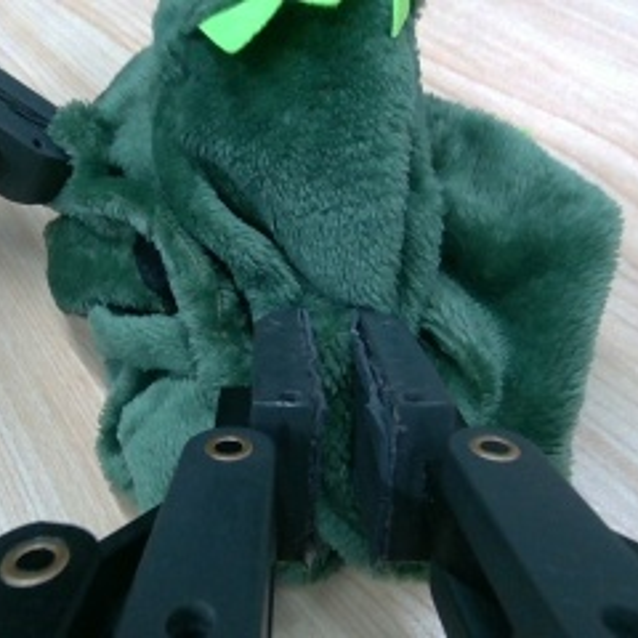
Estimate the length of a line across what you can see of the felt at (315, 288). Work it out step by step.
Real size ≈ 13.7 cm
Opposite edges: (51, 288), (607, 288)
Apparent size = 607 − 51 = 556 px
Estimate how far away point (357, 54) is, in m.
0.097
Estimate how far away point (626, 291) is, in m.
0.156
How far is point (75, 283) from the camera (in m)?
0.155
